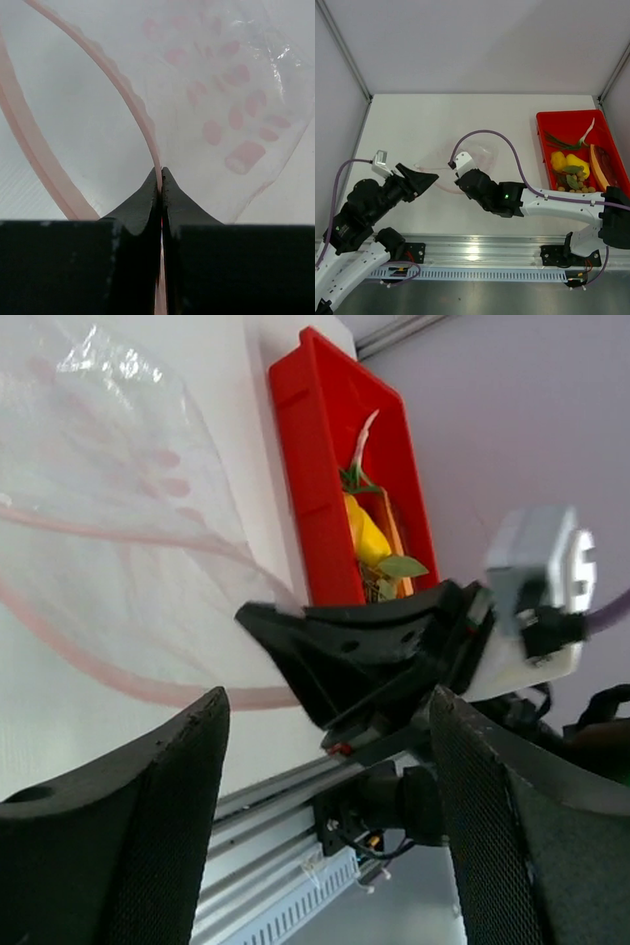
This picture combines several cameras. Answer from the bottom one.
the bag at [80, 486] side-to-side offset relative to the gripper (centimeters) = left 18.7
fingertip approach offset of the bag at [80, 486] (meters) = 0.251
